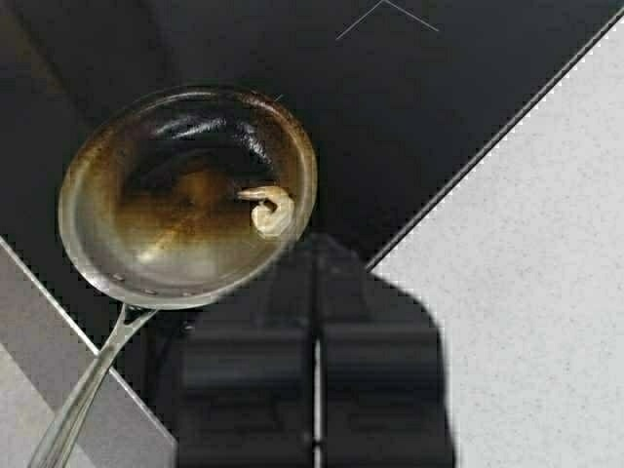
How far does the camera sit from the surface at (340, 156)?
approx. 53.3 cm
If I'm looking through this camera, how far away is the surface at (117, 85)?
approx. 58.9 cm
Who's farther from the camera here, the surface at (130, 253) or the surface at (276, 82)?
the surface at (276, 82)
